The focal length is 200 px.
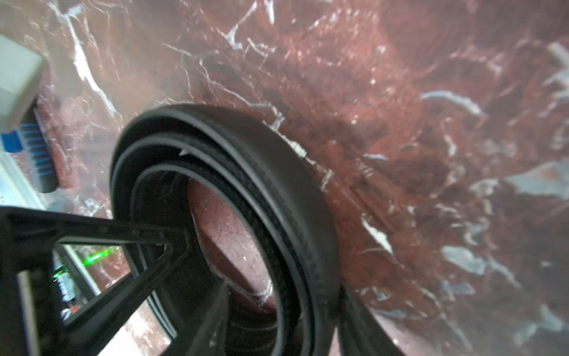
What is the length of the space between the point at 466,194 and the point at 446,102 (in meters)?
0.030

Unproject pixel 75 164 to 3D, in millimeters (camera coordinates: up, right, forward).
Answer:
(10, -219, 215)

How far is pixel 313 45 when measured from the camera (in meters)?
0.080

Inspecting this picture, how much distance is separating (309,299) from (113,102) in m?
0.189

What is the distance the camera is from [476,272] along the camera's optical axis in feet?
0.231

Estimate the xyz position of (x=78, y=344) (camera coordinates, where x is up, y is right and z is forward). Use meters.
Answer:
(-0.061, -0.078, 0.078)

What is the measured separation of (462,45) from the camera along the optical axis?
6.1 centimetres

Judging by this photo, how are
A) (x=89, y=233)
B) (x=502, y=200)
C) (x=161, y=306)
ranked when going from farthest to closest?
(x=161, y=306), (x=89, y=233), (x=502, y=200)

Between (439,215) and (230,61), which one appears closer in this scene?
(439,215)

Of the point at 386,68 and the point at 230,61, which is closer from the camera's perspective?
the point at 386,68

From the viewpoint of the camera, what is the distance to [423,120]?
6.9cm

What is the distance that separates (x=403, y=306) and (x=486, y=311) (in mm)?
26

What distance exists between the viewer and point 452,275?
0.243ft

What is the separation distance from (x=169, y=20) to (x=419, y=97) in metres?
0.131

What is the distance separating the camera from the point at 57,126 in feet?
0.712

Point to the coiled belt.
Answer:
(261, 153)

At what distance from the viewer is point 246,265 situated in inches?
4.89

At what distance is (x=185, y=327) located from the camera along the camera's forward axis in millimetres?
67
